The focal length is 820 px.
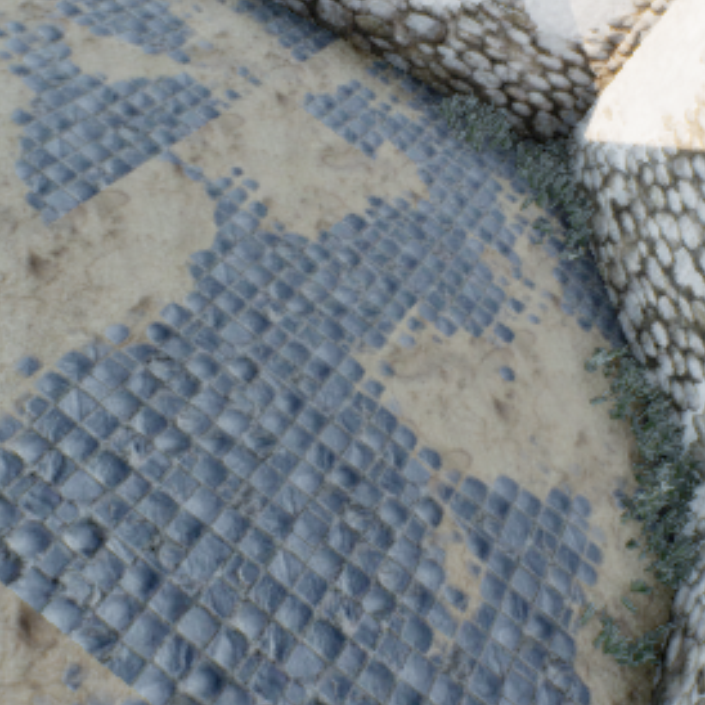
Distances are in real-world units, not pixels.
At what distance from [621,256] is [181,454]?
607cm

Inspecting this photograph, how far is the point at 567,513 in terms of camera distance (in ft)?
25.3

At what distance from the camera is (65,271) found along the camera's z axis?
6.94 meters

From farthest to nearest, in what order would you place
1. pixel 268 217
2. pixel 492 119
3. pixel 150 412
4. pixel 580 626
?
pixel 492 119 → pixel 268 217 → pixel 580 626 → pixel 150 412

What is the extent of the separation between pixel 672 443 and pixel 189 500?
16.7ft

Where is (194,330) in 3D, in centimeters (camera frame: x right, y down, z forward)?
(-138, -21, 714)

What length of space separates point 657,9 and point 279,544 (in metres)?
7.78

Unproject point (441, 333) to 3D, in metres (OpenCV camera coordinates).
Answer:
(0.89, -0.22, 8.40)

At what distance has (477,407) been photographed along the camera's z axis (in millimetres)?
8004

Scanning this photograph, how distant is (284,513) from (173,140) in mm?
4179

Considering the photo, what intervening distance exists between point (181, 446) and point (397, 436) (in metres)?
1.98

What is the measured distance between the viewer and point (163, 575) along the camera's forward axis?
19.1 ft

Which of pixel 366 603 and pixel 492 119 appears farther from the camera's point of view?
pixel 492 119

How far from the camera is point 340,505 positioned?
674 cm

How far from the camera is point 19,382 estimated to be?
6.19 metres

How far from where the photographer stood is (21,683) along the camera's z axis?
5.09 m

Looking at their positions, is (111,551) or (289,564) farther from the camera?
(289,564)

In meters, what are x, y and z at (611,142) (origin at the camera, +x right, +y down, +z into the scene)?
(3.27, -2.69, 10.35)

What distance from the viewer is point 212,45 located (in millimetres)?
9667

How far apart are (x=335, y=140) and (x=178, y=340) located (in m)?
3.74

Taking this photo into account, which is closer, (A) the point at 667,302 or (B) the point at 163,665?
(B) the point at 163,665

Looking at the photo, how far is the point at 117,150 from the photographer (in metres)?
8.01

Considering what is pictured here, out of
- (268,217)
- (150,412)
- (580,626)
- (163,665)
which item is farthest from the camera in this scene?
(268,217)
